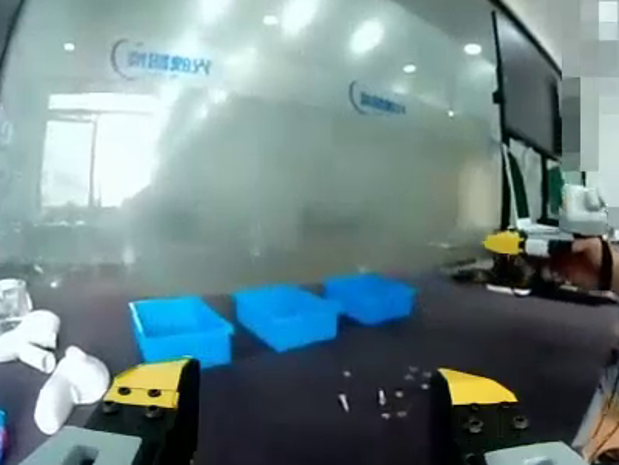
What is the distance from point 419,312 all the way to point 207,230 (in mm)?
483

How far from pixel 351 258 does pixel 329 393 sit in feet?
2.021

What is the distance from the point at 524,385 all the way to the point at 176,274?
2.224 ft

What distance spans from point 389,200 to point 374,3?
0.678m

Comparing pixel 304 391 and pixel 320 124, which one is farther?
pixel 320 124

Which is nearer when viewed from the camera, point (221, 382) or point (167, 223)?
point (221, 382)

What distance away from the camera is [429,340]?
0.469 meters

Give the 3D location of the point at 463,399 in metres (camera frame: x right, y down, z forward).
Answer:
(0.045, 0.049, 0.079)

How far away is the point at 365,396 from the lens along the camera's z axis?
1.066 feet

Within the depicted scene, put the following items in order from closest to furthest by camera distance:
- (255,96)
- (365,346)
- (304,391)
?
(304,391)
(365,346)
(255,96)

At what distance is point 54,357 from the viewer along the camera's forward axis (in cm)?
32.2

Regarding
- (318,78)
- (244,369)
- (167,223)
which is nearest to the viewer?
(244,369)

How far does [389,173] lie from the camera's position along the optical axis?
983 mm

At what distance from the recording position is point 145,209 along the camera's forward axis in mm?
635

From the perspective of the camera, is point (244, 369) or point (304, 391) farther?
point (244, 369)

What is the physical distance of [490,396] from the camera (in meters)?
0.078

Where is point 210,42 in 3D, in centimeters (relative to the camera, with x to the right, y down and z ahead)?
(-23.7, -44.7, 65.7)

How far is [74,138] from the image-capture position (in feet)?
1.745

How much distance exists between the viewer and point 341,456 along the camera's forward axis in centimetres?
22.8

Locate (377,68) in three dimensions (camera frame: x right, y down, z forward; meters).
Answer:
(0.210, -0.514, 0.923)

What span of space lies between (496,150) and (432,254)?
0.680 m

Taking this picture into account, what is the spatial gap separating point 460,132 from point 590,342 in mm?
1008

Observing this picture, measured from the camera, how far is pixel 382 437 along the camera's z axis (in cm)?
25.0
